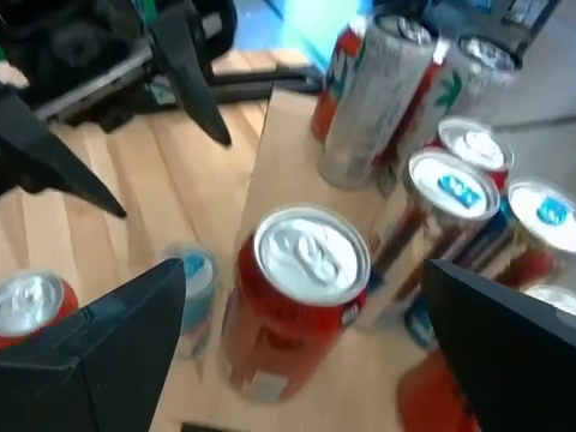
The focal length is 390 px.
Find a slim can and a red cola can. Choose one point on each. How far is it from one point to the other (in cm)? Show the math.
Slim can: pixel (401, 41), depth: about 28.2 cm
Red cola can: pixel (465, 137), depth: about 27.0 cm
Difference in the image plane: about 8.3 cm
Depth difference = 28.2 - 27.0 = 1.2 cm
Total distance = sqrt(difference in the image plane^2 + depth difference^2) = sqrt(8.3^2 + 1.2^2) = 8.4 cm
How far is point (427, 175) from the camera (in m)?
0.214
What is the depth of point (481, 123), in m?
0.314
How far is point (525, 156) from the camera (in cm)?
234.9
